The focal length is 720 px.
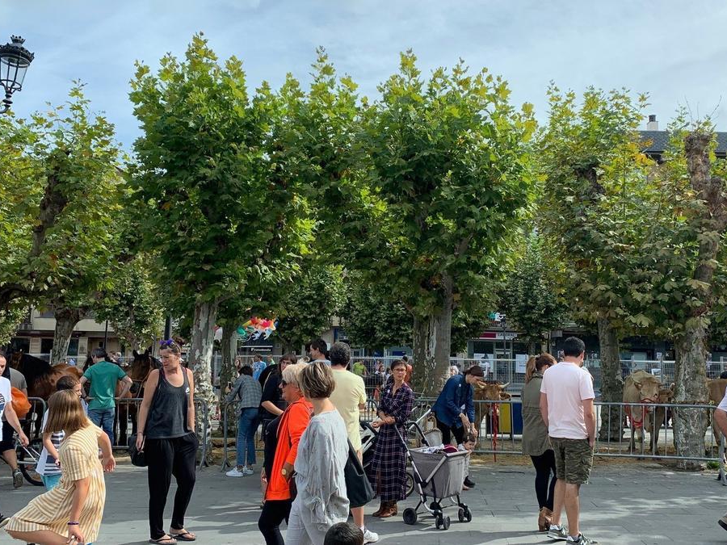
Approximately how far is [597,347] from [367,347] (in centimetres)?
1770

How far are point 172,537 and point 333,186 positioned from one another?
23.3 feet

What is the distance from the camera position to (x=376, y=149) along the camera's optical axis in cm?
1228

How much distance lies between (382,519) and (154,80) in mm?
8371

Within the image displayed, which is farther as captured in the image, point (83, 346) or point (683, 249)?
point (83, 346)

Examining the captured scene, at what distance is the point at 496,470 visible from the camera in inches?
467

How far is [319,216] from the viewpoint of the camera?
13.3 metres

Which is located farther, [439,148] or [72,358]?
[72,358]

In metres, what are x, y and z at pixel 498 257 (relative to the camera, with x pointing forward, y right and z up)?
(12.69, 2.40, 0.26)

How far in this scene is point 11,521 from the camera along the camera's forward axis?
4932 mm

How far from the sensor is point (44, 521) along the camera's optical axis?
4.92 metres

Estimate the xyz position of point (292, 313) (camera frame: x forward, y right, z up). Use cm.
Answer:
(4195, -412, -238)

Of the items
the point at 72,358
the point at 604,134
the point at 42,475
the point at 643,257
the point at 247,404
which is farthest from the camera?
the point at 72,358

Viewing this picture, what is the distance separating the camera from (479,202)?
12.1 metres

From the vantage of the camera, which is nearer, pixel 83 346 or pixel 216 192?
pixel 216 192

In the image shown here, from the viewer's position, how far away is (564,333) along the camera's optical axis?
50287 mm

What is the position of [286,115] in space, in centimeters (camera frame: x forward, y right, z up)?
(1304, -138, 284)

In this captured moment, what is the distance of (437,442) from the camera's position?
8.89m

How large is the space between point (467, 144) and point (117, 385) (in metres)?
7.96

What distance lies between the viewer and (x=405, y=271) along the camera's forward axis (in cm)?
1275

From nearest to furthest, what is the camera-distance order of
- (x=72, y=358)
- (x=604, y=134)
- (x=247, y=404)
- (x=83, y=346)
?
(x=247, y=404), (x=604, y=134), (x=72, y=358), (x=83, y=346)

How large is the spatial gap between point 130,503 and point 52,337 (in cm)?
5393

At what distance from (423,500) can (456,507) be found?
40.4 inches
